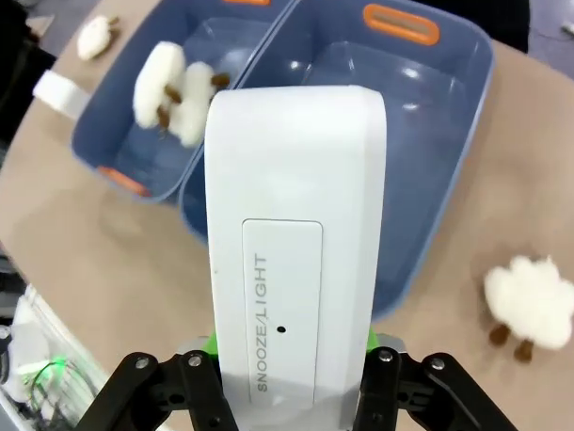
Operator: Is pixel column 479, row 195 more in the foreground than pixel column 494, row 427? Yes or no?
Robot: No
Operator: pixel column 275, row 189 vs pixel column 414, row 235, which is further away
Robot: Pixel column 414, row 235 is the more distant one.
Operator: Give me the range from the camera to pixel column 55, row 299.
Robot: Maybe 42.2 cm.
